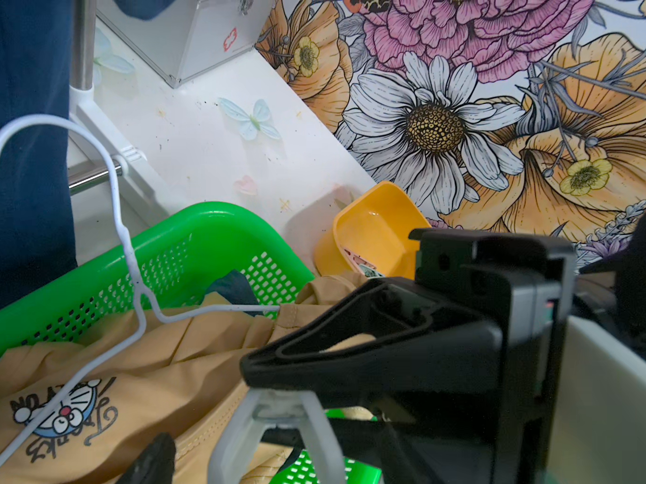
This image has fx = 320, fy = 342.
[request] With the gripper at the image centre, which of its sides is less likely to bump the basket at pixel x=214, y=239, right or left?
[reply] Right
[request] Sharing only one half of the picture, left or right, which half would mostly show the basket at pixel x=214, y=239?
[reply] Left
